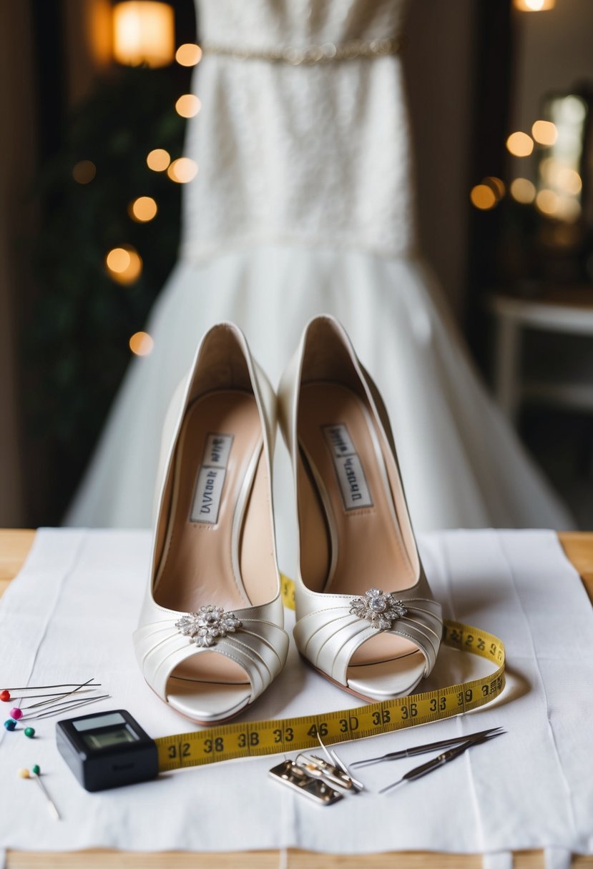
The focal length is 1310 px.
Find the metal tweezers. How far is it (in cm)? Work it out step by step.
Position in the image: (425, 748)
Opposite edges: (350, 765), (500, 729)
Span in the image = sqrt((500 - 350)**2 + (765 - 729)**2) = 154 px
Actual span ~ 8.4 cm
Distance from the camera = focal length * actual span / span in the image = 1310 * 8.4 / 154 = 71.5 cm
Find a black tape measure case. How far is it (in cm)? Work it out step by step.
Position in the image: (107, 750)
Opposite edges: (56, 736), (157, 763)
Span in the image = sqrt((157 - 56)**2 + (763 - 736)**2) = 105 px
Actual span ~ 5.5 cm
Distance from the camera = focal length * actual span / span in the image = 1310 * 5.5 / 105 = 68.6 cm
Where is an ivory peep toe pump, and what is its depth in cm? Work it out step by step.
Position in the image: (214, 542)
Opposite edges: (204, 723), (228, 323)
Span in the image = sqrt((228 - 204)**2 + (723 - 323)**2) = 401 px
Actual span ~ 26.7 cm
Distance from the camera = focal length * actual span / span in the image = 1310 * 26.7 / 401 = 87.2 cm
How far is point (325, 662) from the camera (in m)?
0.76
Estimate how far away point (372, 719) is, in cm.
73.3
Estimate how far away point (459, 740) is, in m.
0.72
